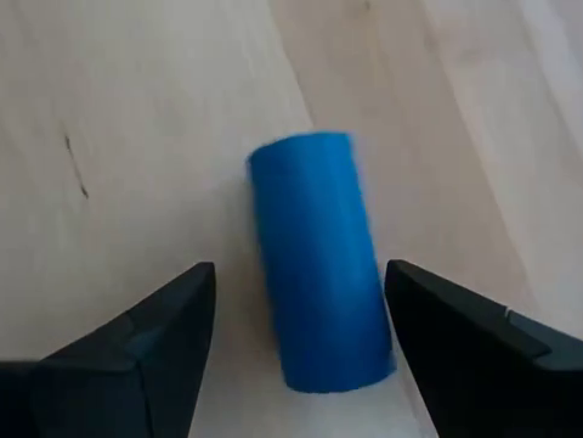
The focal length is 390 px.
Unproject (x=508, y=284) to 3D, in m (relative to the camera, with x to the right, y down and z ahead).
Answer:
(0.066, 0.020, 0.127)

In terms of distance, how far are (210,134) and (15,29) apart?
0.240 feet

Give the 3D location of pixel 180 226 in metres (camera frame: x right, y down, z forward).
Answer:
(-0.034, 0.002, 0.117)

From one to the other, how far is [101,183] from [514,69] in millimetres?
140

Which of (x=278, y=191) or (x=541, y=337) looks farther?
(x=278, y=191)

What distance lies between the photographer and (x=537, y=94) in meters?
0.14

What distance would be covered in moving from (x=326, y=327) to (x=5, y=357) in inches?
3.65

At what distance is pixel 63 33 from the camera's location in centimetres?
12.1

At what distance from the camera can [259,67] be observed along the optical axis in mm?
127

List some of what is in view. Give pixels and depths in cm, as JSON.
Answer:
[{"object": "blue cylinder", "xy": [317, 258], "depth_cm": 9.3}]

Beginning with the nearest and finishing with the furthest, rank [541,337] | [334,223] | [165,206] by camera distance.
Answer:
1. [541,337]
2. [334,223]
3. [165,206]

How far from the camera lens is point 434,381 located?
86 mm

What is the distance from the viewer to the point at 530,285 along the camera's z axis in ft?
0.42

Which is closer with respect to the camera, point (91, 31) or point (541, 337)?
point (541, 337)

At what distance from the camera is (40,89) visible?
0.386 feet

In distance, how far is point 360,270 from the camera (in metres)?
0.10

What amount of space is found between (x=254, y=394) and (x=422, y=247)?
6.7 centimetres

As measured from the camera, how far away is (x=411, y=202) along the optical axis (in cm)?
12.6
